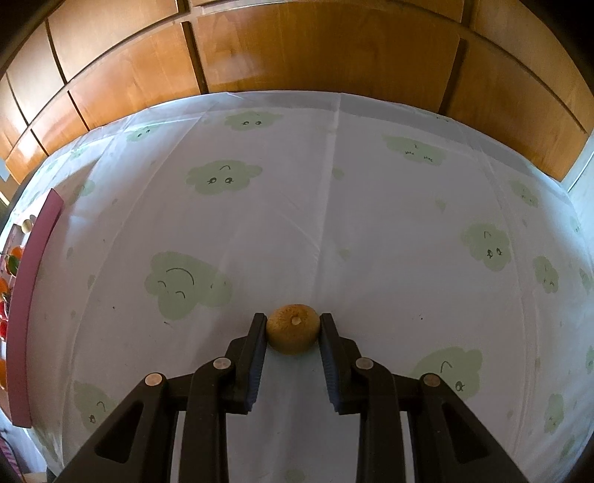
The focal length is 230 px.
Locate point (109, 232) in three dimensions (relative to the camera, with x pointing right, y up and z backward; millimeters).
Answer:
(-164, 24, -155)

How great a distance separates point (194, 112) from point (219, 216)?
20.5 cm

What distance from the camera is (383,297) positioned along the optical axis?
12.7cm

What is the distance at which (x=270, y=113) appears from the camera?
223 mm

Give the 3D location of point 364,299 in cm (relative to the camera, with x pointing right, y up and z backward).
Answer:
(4.2, -2.3, -12.7)

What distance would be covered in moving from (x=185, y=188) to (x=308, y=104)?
179 mm

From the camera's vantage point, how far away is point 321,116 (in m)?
0.217

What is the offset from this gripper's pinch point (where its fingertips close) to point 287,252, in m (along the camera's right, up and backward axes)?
(-0.004, 0.041, -0.013)

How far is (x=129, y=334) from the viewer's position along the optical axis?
0.117 m

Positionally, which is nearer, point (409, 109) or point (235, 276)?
point (235, 276)

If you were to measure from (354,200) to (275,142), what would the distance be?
0.097 m

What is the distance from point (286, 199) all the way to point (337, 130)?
0.354 feet

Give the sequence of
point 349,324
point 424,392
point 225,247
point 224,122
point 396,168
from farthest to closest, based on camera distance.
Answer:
point 224,122
point 396,168
point 225,247
point 349,324
point 424,392

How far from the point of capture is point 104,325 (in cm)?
11.8

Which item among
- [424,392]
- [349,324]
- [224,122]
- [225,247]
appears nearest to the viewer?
[424,392]

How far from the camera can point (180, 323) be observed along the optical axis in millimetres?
122

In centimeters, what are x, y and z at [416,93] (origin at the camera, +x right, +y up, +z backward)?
(18.0, 23.9, -22.8)

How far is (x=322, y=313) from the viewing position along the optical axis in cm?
11.5

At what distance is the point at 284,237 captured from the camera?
0.147 meters

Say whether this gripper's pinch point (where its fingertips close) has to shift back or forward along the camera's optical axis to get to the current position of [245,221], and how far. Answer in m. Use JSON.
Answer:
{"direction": "forward", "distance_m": 0.025}

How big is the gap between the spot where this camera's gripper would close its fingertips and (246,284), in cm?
3.6

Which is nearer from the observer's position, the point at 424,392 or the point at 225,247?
the point at 424,392

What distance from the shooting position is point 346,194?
16.3 centimetres

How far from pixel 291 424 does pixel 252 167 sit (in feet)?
0.613

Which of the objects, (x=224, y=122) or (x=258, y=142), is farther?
(x=224, y=122)

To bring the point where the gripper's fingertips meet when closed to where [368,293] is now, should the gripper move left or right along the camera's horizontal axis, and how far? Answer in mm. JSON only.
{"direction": "right", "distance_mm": 44}

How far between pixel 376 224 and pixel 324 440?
5.48 inches
